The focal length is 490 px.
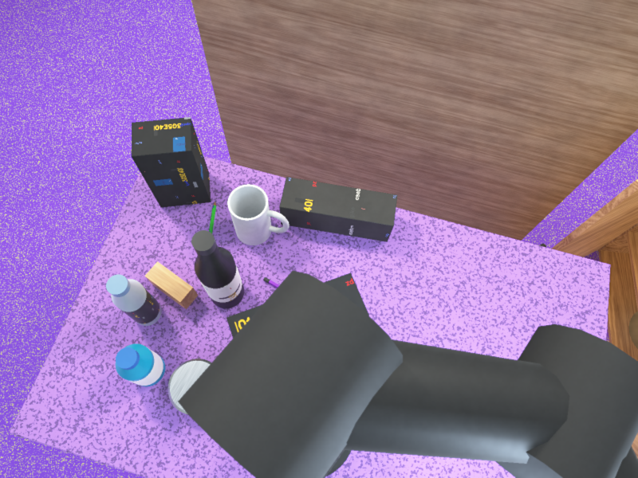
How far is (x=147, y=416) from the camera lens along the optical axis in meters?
0.78

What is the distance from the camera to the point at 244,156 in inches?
58.88

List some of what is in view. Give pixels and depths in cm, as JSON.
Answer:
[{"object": "bottle", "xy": [134, 299], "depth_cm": 73.3}, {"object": "block", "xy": [171, 285], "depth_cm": 81.8}, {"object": "box", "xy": [171, 161], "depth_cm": 78.9}]

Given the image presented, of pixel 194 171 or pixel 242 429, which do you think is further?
pixel 194 171

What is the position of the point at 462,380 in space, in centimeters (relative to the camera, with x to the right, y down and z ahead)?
(10.3, 10.2, 35.6)

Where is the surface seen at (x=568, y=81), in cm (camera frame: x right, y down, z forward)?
(46.1, -29.2, 91.3)

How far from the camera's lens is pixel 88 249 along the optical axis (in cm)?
155.8

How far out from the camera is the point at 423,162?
1.26 m

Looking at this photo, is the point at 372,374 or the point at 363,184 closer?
the point at 372,374

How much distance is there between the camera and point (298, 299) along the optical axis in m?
0.33

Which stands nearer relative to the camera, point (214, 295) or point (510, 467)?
point (510, 467)

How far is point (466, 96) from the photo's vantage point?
40.11 inches

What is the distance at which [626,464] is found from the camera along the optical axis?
396mm

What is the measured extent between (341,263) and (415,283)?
13.7 cm

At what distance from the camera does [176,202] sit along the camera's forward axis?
91.5 cm

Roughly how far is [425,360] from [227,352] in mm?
141

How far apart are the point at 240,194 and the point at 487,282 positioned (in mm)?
466

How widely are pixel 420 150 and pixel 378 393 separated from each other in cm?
97.9
